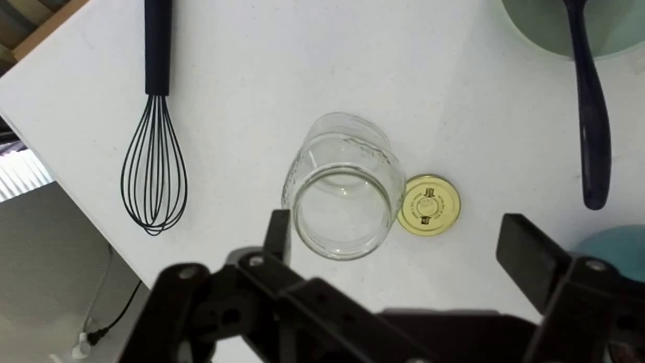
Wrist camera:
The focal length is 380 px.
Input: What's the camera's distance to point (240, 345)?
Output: 18.4 inches.
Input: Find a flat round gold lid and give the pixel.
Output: (430, 205)
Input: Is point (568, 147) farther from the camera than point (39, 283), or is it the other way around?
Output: Point (39, 283).
